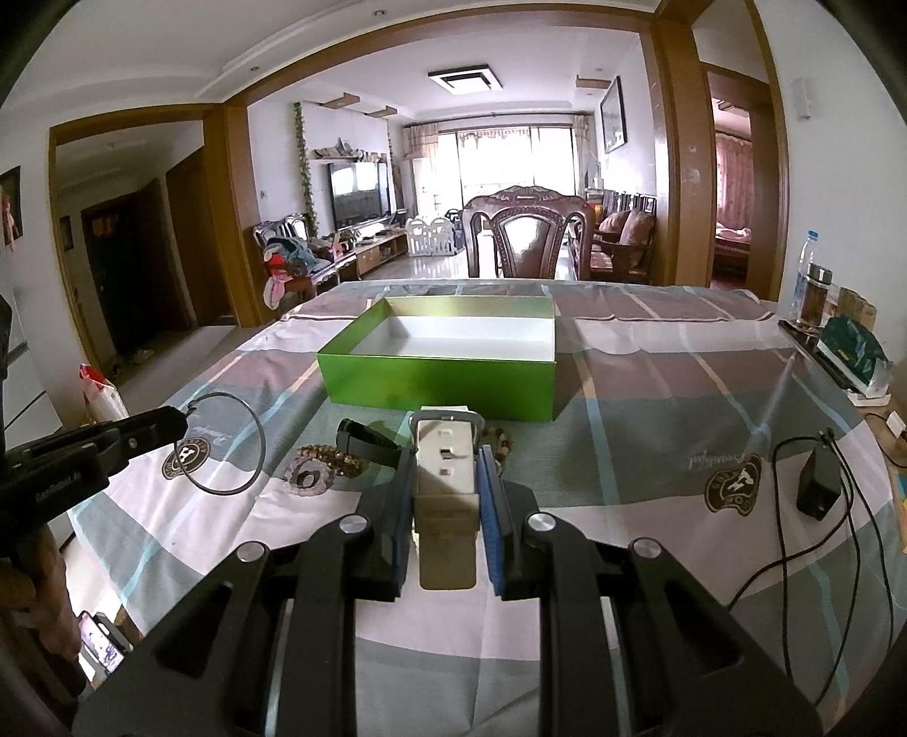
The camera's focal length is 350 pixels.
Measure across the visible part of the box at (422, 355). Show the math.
Real size ≈ 31.4 cm
Edge pixels: (318, 353), (554, 359)
Size in the image = √((554 − 318)² + (359 − 353)²) = 236 px
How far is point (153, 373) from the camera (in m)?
2.493
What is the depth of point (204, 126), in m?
2.131
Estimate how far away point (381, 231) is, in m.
4.835
